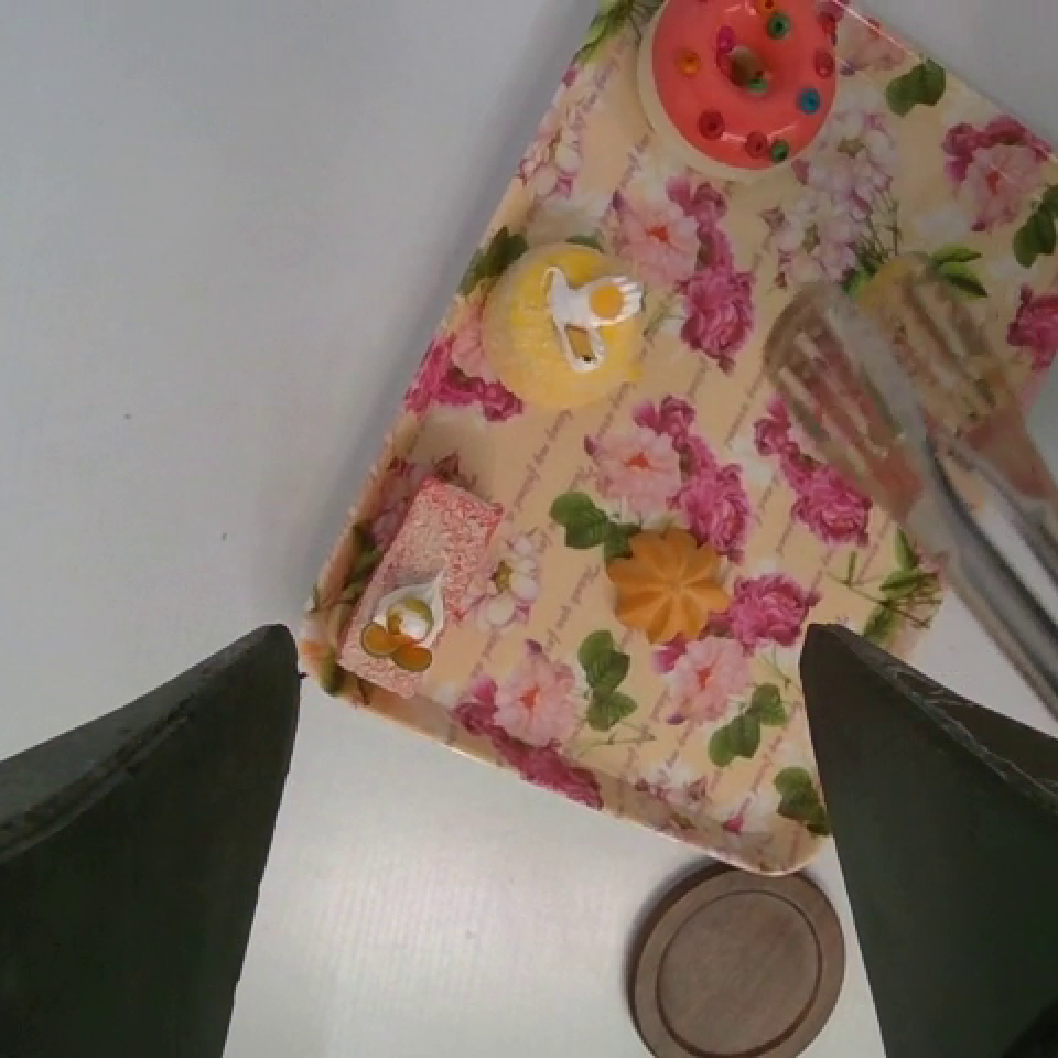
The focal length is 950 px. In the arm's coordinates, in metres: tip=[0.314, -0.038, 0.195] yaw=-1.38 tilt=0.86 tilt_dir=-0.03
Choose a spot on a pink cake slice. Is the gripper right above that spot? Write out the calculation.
Pink cake slice: pixel (441, 541)
Spot straight below the gripper: (440, 567)
Error right in the picture ≈ 0.001 m
Error up in the picture ≈ 0.008 m
Picture right, in the arm's axes = (cos(yaw), sin(yaw)) = (cos(-1.38), sin(-1.38)) = (0.190, -0.982)
Picture up, in the arm's axes = (-sin(yaw), cos(yaw)) = (0.982, 0.190)
Move = error right × picture right + error up × picture up = 0.001 × (0.190, -0.982) + 0.008 × (0.982, 0.190) = (0.008, 0.001) m
Target = tip + move = (0.314, -0.038) + (0.008, 0.001) = (0.322, -0.037) m
Length of the move = √(0.008² + 0.001²) = 0.008 m
Lined up (within 0.02 m)? 0.008 < 0.02, so yes
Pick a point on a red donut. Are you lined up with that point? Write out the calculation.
Red donut: pixel (732, 54)
Spot straight below the gripper: (440, 567)
Error right in the picture ≈ 0.097 m
Error up in the picture ≈ 0.165 m
Picture right, in the arm's axes = (cos(yaw), sin(yaw)) = (cos(-1.38), sin(-1.38)) = (0.190, -0.982)
Picture up, in the arm's axes = (-sin(yaw), cos(yaw)) = (0.982, 0.190)
Move = error right × picture right + error up × picture up = 0.097 × (0.190, -0.982) + 0.165 × (0.982, 0.190) = (0.180, -0.064) m
Target = tip + move = (0.314, -0.038) + (0.180, -0.064) = (0.494, -0.102) m
Length of the move = √(0.180² + (-0.064)²) = 0.191 m
Lined up (within 0.02 m)? 0.191 ≥ 0.02, so no
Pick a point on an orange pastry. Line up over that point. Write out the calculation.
Orange pastry: pixel (668, 585)
Spot straight below the gripper: (440, 567)
Error right in the picture ≈ 0.081 m
Error up in the picture ≈ -0.011 m
Picture right, in the arm's axes = (cos(yaw), sin(yaw)) = (cos(-1.38), sin(-1.38)) = (0.190, -0.982)
Picture up, in the arm's axes = (-sin(yaw), cos(yaw)) = (0.982, 0.190)
Move = error right × picture right + error up × picture up = 0.081 × (0.190, -0.982) + (-0.011) × (0.982, 0.190) = (0.005, -0.082) m
Target = tip + move = (0.314, -0.038) + (0.005, -0.082) = (0.319, -0.120) m
Length of the move = √(0.005² + (-0.082)²) = 0.082 m
Lined up before the move (within 0.02 m)? 0.082 ≥ 0.02, so no
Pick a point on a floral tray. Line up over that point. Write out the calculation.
Floral tray: pixel (655, 728)
Spot straight below the gripper: (440, 567)
Error right in the picture ≈ 0.082 m
Error up in the picture ≈ -0.065 m
Picture right, in the arm's axes = (cos(yaw), sin(yaw)) = (cos(-1.38), sin(-1.38)) = (0.190, -0.982)
Picture up, in the arm's axes = (-sin(yaw), cos(yaw)) = (0.982, 0.190)
Move = error right × picture right + error up × picture up = 0.082 × (0.190, -0.982) + (-0.065) × (0.982, 0.190) = (-0.048, -0.093) m
Target = tip + move = (0.314, -0.038) + (-0.048, -0.093) = (0.266, -0.131) m
Length of the move = √((-0.048)² + (-0.093)²) = 0.105 m
Lined up before the move (within 0.02 m)? 0.105 ≥ 0.02, so no
